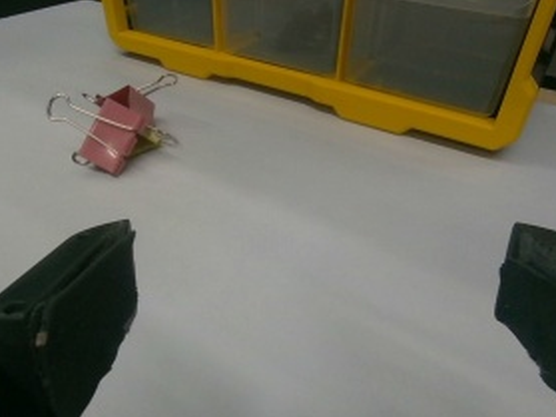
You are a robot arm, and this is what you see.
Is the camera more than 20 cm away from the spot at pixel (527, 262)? no
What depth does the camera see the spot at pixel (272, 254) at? Depth: 22.4 cm.
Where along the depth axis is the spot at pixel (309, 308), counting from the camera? The depth is 19.7 cm.
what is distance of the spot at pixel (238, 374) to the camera The camera is 17.1 cm from the spot at pixel (238, 374).
